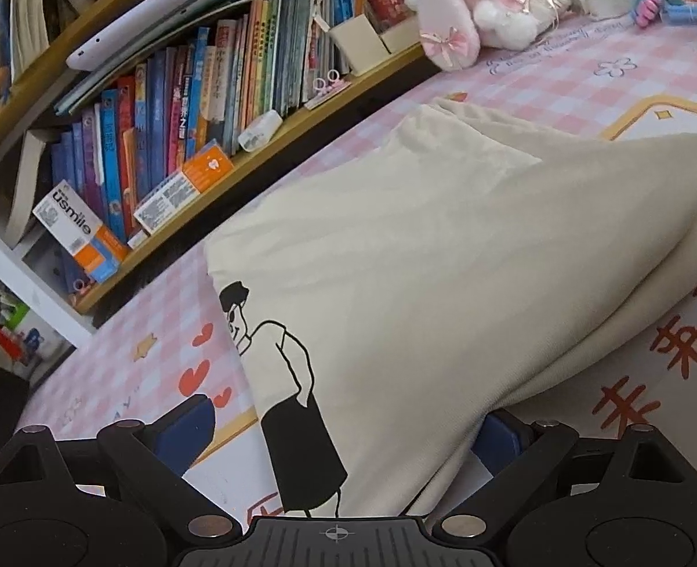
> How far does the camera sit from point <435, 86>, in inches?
around 18.5 in
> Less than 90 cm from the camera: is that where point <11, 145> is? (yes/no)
yes
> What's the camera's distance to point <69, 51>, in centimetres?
around 39.1 cm
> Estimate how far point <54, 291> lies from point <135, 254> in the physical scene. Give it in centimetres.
around 14.2 cm
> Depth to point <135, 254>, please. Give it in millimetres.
around 528 mm
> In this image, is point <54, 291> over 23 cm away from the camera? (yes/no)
yes
